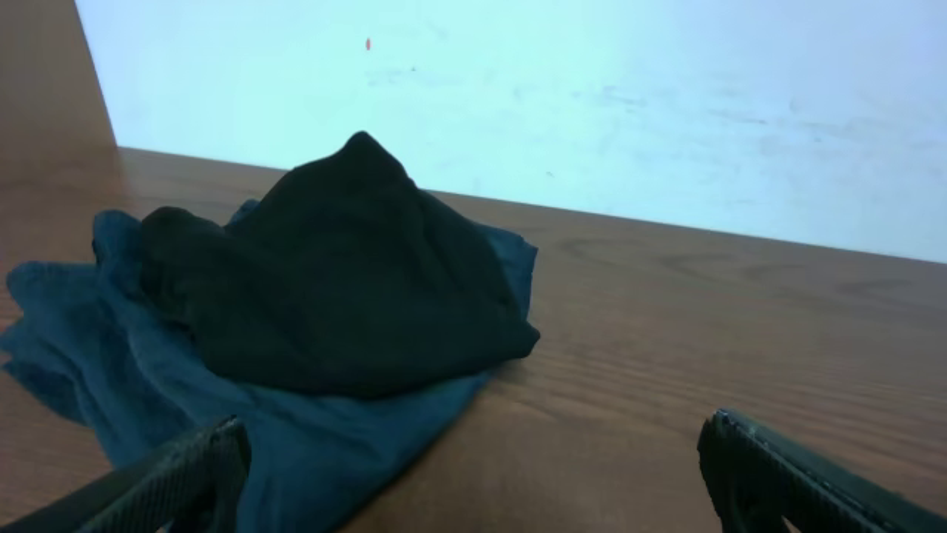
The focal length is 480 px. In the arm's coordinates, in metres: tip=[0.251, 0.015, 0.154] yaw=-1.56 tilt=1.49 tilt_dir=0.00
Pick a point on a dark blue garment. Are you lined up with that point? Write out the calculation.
Dark blue garment: pixel (107, 363)
Going straight down, the gripper lands: below the picture
Offset right in the picture ≈ -0.178 m
Offset up in the picture ≈ 0.121 m
Picture right, in the arm's axes = (cos(yaw), sin(yaw)) = (cos(-1.56), sin(-1.56)) = (0.011, -1.000)
Picture up, in the arm's axes = (-sin(yaw), cos(yaw)) = (1.000, 0.011)
Move = offset right * picture right + offset up * picture up = -0.178 * (0.011, -1.000) + 0.121 * (1.000, 0.011) = (0.119, 0.179) m
Target = tip + move = (0.251, 0.015) + (0.119, 0.179) = (0.370, 0.194) m
Distance to move = sqrt(0.119^2 + 0.179^2) = 0.215 m
Lined up (within 0.02 m)? 0.215 >= 0.02, so no
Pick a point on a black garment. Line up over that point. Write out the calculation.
Black garment: pixel (341, 296)
Going straight down, the gripper lands: below the picture
Offset right in the picture ≈ -0.064 m
Offset up in the picture ≈ 0.156 m
Picture right, in the arm's axes = (cos(yaw), sin(yaw)) = (cos(-1.56), sin(-1.56)) = (0.011, -1.000)
Picture up, in the arm's axes = (-sin(yaw), cos(yaw)) = (1.000, 0.011)
Move = offset right * picture right + offset up * picture up = -0.064 * (0.011, -1.000) + 0.156 * (1.000, 0.011) = (0.155, 0.066) m
Target = tip + move = (0.251, 0.015) + (0.155, 0.066) = (0.406, 0.081) m
Distance to move = sqrt(0.155^2 + 0.066^2) = 0.168 m
Already lined up (within 0.02 m)? 0.168 >= 0.02, so no
